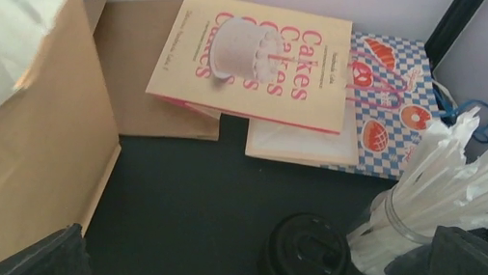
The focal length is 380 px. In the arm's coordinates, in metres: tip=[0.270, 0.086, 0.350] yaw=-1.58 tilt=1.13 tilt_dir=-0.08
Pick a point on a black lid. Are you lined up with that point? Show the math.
Black lid: at (307, 250)
Spot straight below the gripper: below the picture
Error right in the picture ≈ 0.086 m
Error up in the picture ≈ 0.095 m
Picture right, in the arm's axes = (cos(yaw), sin(yaw)) = (cos(-1.58), sin(-1.58)) = (-0.009, -1.000)
Picture up, in the arm's axes = (-sin(yaw), cos(yaw)) = (1.000, -0.009)
Move = error right × picture right + error up × picture up = 0.086 × (-0.009, -1.000) + 0.095 × (1.000, -0.009) = (0.094, -0.087) m
Target = tip + move = (0.270, 0.086) + (0.094, -0.087) = (0.364, -0.001) m
Length of the move = √(0.094² + (-0.087)²) = 0.128 m
Lined up (within 0.02 m)? 0.128 ≥ 0.02, so no
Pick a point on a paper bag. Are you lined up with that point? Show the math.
Paper bag: at (28, 176)
Spot straight below the gripper: below the picture
Error right in the picture ≈ -0.147 m
Error up in the picture ≈ 0.102 m
Picture right, in the arm's axes = (cos(yaw), sin(yaw)) = (cos(-1.58), sin(-1.58)) = (-0.009, -1.000)
Picture up, in the arm's axes = (-sin(yaw), cos(yaw)) = (1.000, -0.009)
Move = error right × picture right + error up × picture up = -0.147 × (-0.009, -1.000) + 0.102 × (1.000, -0.009) = (0.103, 0.146) m
Target = tip + move = (0.270, 0.086) + (0.103, 0.146) = (0.373, 0.232) m
Length of the move = √(0.103² + 0.146²) = 0.179 m
Lined up (within 0.02 m)? 0.179 ≥ 0.02, so no
